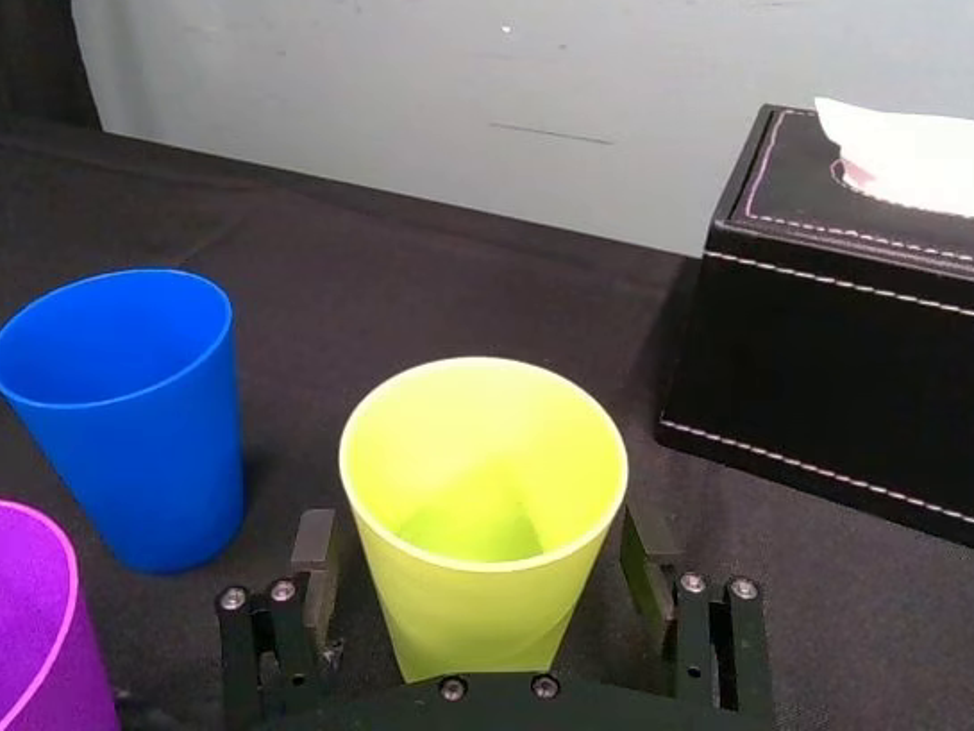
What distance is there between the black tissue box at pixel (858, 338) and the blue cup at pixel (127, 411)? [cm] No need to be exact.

21

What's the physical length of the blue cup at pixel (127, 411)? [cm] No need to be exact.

9

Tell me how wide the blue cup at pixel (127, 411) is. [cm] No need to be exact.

6

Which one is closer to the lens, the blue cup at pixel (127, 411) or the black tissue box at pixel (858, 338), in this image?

blue cup

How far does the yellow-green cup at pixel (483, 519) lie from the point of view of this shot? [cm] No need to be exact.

19

